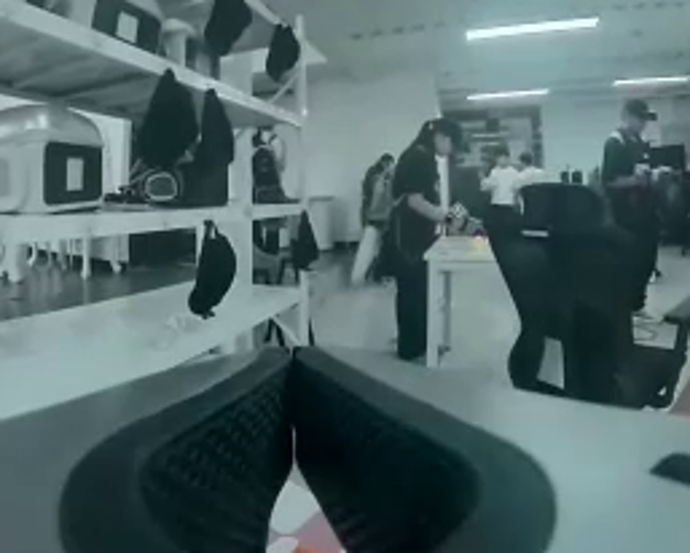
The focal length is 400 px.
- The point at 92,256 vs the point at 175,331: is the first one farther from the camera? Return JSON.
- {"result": true}
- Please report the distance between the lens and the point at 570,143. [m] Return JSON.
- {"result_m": 4.98}
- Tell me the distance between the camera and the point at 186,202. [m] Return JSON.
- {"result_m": 1.31}
